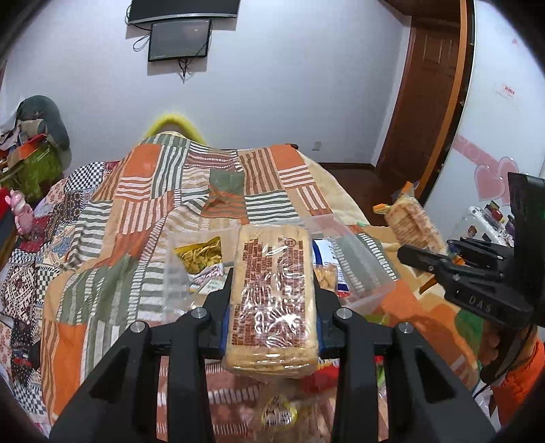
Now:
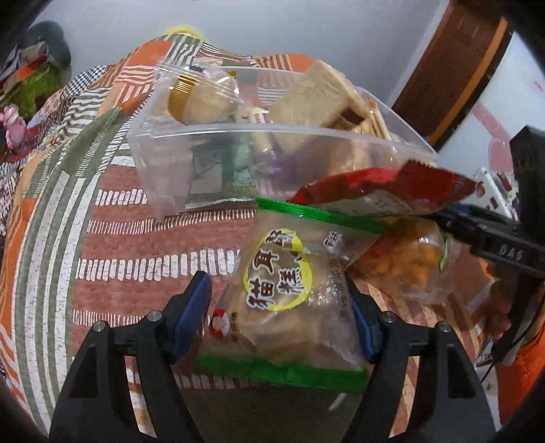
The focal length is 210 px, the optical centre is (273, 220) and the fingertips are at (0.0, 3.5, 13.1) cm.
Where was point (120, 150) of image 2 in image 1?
[141, 304]
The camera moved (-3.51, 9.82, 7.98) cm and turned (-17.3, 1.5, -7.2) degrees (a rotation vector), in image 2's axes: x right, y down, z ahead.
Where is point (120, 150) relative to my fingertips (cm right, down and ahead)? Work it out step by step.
Match in image 1: (141, 304)
Lens distortion: too large to triangulate
Depth by eye ≈ 17.8 cm
Right of the camera ≈ -17.0 cm
Down from the camera ≈ -7.8 cm
Offset = (right, down, depth) - fingertips = (-17.0, -7.8, 17.8) - (0.0, 3.5, 13.1) = (-17.0, -11.3, 4.7) cm
Between the fingers? no
